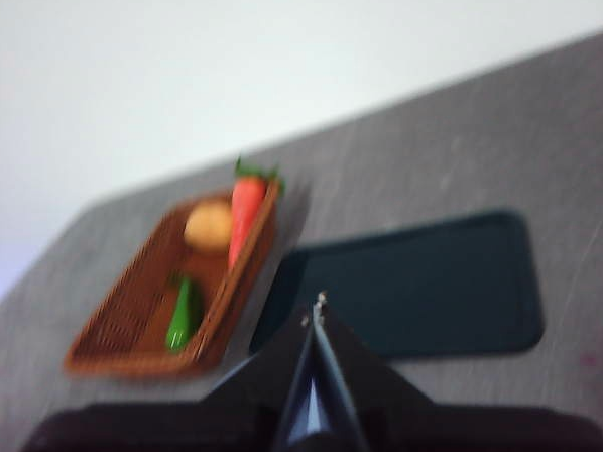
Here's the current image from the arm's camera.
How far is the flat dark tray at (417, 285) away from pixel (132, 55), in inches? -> Close to 25.2 inches.
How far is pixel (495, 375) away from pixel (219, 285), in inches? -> Close to 13.0 inches.
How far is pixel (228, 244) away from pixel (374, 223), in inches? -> Close to 7.4 inches.
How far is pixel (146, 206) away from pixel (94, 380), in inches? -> Close to 15.9 inches.
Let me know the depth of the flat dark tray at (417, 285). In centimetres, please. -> 42.0 centimetres or so.
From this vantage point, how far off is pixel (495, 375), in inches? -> Somewhere near 12.9 inches.
